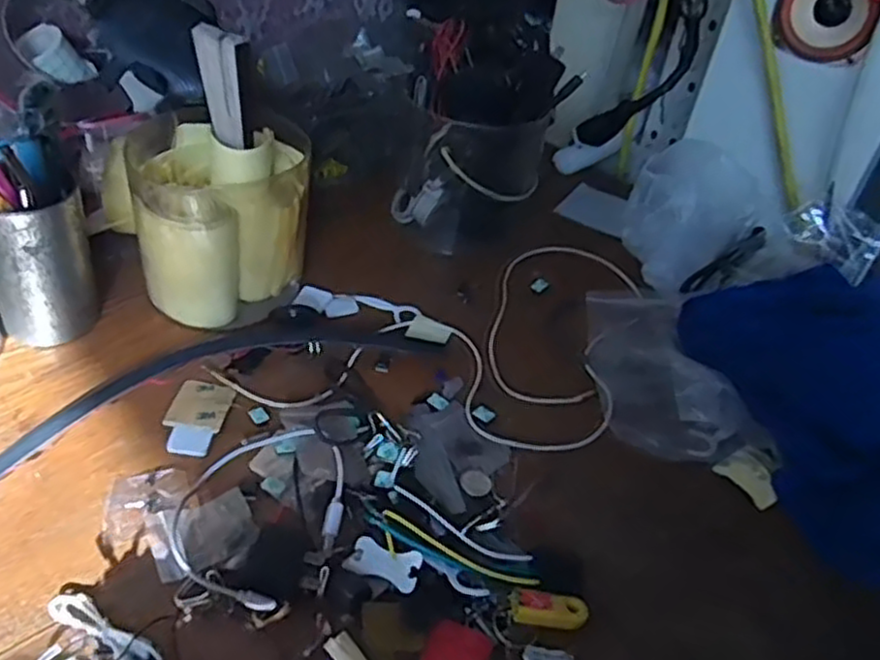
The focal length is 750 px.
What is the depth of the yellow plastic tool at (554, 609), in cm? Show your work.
Opposite edges: (509, 605), (589, 615)
Actual size across the line of sight ≈ 4.2 cm
Size in pixels = sqrt((589 - 509)^2 + (615 - 605)^2) = 81 px
Depth = focal length * actual size / size in pixels = 750 * 4.2 / 81 = 38.9 cm
